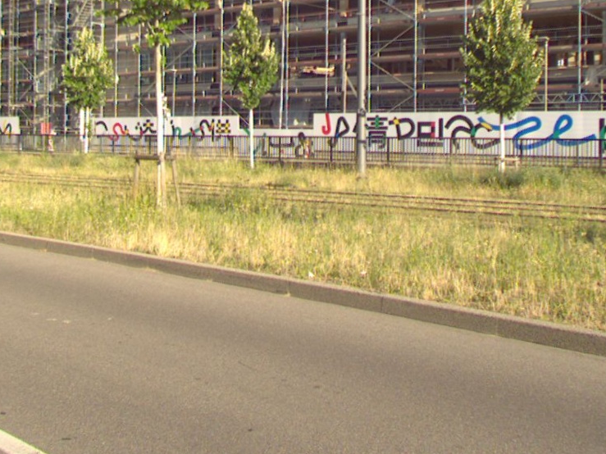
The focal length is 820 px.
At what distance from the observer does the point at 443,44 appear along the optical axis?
57.3m

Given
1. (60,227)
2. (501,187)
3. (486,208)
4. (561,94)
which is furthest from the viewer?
(561,94)

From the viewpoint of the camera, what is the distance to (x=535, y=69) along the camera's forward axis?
25.2 m

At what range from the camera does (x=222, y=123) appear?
5403 centimetres

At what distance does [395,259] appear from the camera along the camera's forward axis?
9.24 meters

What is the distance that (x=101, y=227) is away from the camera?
37.8ft

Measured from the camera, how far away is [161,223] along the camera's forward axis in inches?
438

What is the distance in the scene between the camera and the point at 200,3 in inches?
509

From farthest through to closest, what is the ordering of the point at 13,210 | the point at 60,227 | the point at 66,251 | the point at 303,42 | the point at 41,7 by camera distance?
1. the point at 41,7
2. the point at 303,42
3. the point at 13,210
4. the point at 60,227
5. the point at 66,251

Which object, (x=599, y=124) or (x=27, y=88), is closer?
(x=599, y=124)

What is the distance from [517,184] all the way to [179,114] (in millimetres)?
40313

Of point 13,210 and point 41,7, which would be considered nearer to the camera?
point 13,210

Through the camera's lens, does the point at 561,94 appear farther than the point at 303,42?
No

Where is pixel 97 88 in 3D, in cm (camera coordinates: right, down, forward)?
(-946, -612, 3647)

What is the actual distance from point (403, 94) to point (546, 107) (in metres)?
10.8

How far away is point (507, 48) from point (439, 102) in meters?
23.6

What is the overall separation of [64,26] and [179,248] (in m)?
65.8

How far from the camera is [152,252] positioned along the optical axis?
8.87 m

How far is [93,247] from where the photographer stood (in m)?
9.32

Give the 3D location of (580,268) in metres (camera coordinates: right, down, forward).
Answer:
(2.82, 0.38, 8.75)

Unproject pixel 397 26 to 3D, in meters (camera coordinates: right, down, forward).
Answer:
(5.57, -11.54, 48.03)

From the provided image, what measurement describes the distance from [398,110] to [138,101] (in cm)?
2072

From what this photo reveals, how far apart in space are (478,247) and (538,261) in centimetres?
66
